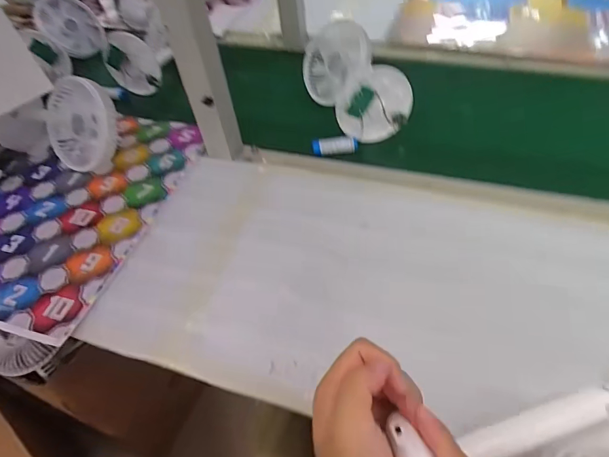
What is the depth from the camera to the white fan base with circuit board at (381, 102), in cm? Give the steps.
Opposite edges: (374, 64), (374, 143)
Physical size across the view ≈ 11.5 cm
Apparent size = 143 − 64 = 79 px
Focal length ≈ 420 px
Depth = focal length × physical size ÷ apparent size = 420 × 11.5 ÷ 79 = 61.1 cm
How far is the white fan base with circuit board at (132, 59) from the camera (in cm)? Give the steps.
Opposite edges: (109, 32), (154, 94)
Physical size across the view ≈ 13.5 cm
Apparent size = √((154 − 109)² + (94 − 32)²) = 77 px
Depth = focal length × physical size ÷ apparent size = 420 × 13.5 ÷ 77 = 73.6 cm
